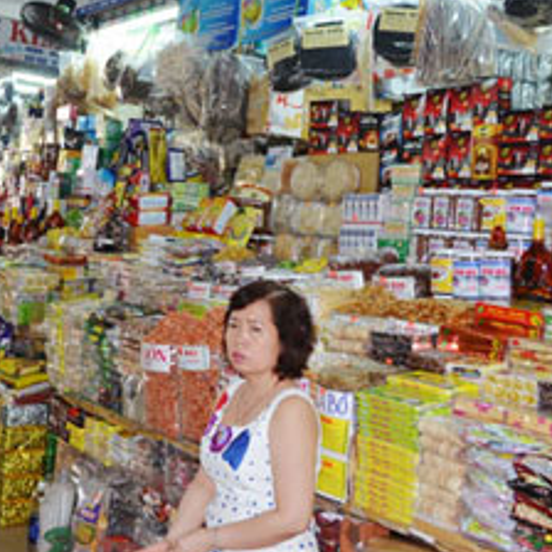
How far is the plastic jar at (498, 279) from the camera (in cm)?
267.6
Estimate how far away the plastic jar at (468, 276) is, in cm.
271.5
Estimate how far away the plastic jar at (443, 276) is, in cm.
278.3
